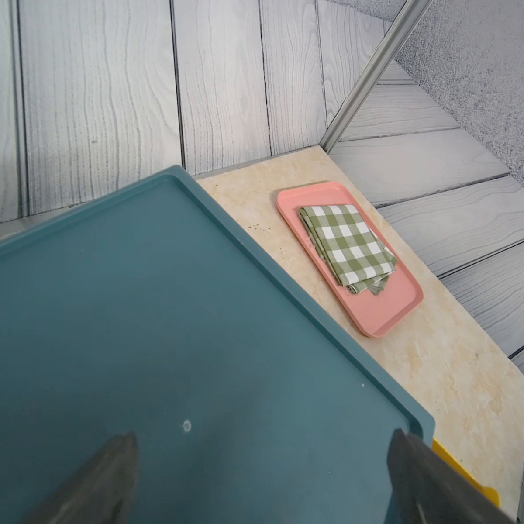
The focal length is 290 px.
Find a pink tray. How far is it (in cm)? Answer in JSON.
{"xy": [374, 313], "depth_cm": 51.4}
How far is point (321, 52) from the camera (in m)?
0.519
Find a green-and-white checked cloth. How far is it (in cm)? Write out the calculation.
Pixel: (360, 260)
Endpoints: (315, 206), (382, 288)
Size in pixels = √((382 - 315)² + (288 - 206)²) = 106 px
Real size ≈ 19.2 cm
Depth = focal length · real size / size in pixels = 290 · 19.2 / 106 = 52.5 cm
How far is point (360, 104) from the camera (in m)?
0.671
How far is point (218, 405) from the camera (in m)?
0.123
